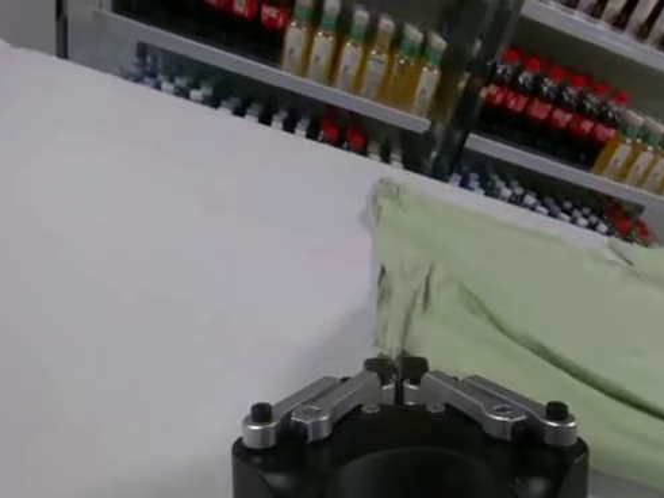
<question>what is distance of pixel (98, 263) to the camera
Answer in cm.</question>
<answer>Somewhere near 29.5 cm.</answer>
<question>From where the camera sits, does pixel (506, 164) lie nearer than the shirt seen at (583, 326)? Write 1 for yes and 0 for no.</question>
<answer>0</answer>
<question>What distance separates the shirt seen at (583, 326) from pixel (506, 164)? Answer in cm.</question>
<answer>I'd say 122.1 cm.</answer>
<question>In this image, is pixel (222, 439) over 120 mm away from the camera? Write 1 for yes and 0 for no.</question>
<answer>1</answer>
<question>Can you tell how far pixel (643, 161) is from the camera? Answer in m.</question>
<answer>I'd estimate 1.237 m.</answer>
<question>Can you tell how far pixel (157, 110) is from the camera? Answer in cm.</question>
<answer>50.5 cm from the camera.</answer>
